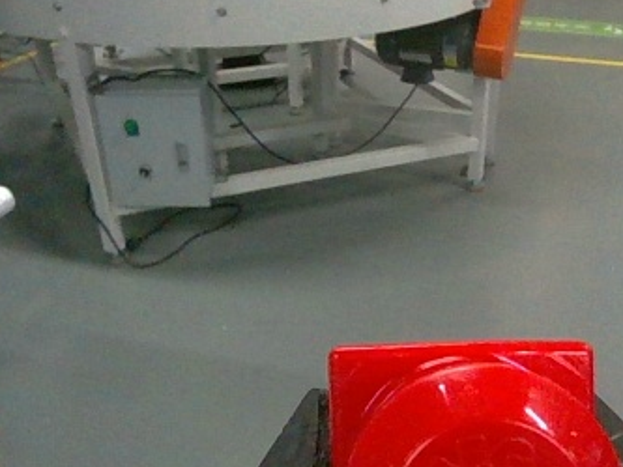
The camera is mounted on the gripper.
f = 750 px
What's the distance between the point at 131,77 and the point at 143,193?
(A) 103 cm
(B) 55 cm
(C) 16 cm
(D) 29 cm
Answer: (D) 29 cm
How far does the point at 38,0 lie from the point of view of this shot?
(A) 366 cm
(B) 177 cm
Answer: (B) 177 cm
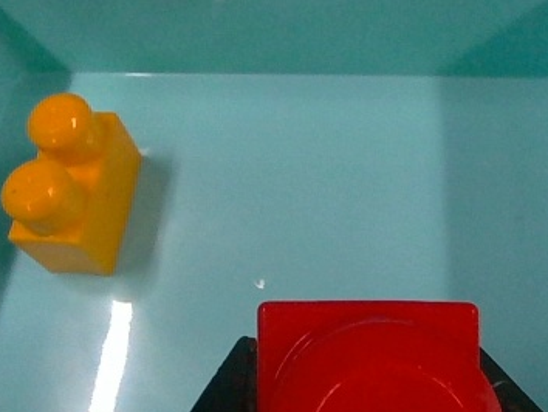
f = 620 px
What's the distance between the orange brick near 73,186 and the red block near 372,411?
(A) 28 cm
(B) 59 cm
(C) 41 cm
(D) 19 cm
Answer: (D) 19 cm
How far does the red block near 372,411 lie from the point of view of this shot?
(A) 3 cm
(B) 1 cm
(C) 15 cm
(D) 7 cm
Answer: (D) 7 cm
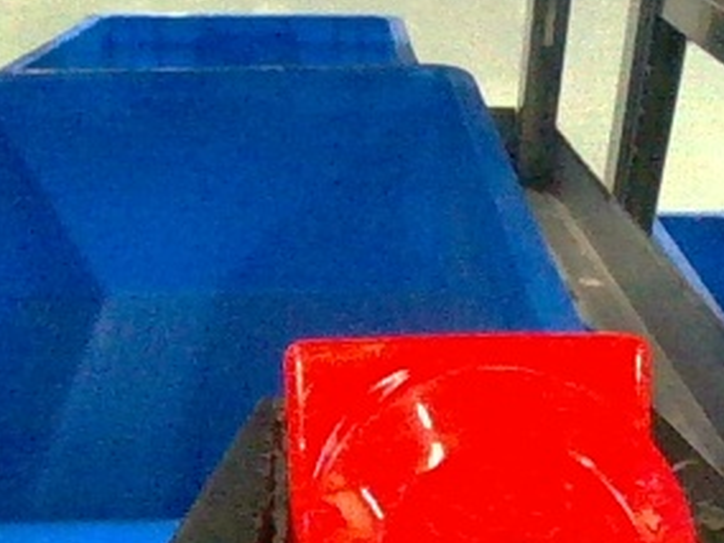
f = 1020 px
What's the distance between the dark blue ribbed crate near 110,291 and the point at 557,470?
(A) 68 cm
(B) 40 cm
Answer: (A) 68 cm
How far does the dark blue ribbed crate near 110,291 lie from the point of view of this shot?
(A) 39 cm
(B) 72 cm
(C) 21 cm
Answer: (B) 72 cm
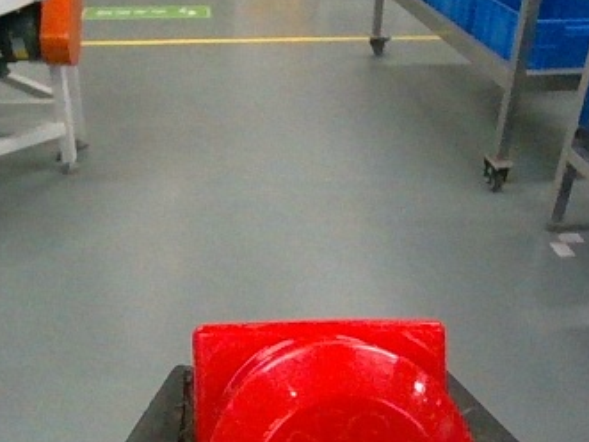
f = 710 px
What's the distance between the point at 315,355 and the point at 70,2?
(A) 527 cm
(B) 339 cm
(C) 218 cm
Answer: (C) 218 cm
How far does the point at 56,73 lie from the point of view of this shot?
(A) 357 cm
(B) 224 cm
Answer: (B) 224 cm
